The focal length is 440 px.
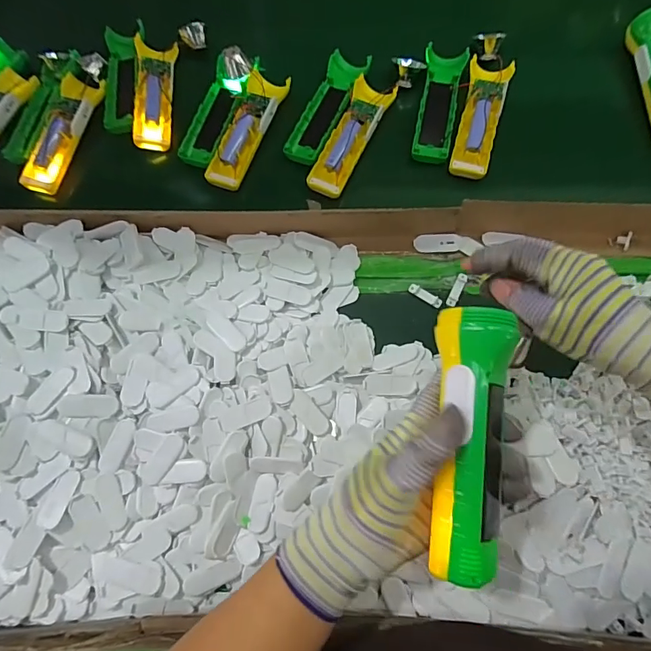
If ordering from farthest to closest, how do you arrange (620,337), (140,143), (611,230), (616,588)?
(140,143) > (611,230) > (616,588) > (620,337)

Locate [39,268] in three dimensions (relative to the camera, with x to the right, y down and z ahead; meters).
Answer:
(-0.286, -0.057, 0.435)

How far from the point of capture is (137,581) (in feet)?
1.192

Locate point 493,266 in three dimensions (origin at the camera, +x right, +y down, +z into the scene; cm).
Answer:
(12.6, -4.4, 32.5)

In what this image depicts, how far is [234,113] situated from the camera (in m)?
0.531

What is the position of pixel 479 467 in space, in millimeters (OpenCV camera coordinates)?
(90, 83, 254)

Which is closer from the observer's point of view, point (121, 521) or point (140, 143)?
point (121, 521)

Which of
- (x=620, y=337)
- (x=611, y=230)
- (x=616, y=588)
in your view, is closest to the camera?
(x=620, y=337)

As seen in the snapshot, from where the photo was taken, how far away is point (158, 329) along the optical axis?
1.363 ft

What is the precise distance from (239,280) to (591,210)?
1.221 feet

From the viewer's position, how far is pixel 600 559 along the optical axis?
0.349 meters

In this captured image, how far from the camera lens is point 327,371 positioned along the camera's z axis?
421mm

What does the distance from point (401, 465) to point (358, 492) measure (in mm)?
32

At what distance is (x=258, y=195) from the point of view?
1.812ft

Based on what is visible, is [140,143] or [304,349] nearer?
[304,349]

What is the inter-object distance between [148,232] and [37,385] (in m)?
0.181

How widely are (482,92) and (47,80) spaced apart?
0.552m

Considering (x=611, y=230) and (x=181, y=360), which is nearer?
(x=181, y=360)

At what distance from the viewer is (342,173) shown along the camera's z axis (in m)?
0.509

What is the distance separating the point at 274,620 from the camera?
0.277 m

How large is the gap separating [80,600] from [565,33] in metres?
1.068

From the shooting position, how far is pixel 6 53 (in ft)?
1.939

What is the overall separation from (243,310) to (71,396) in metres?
0.171
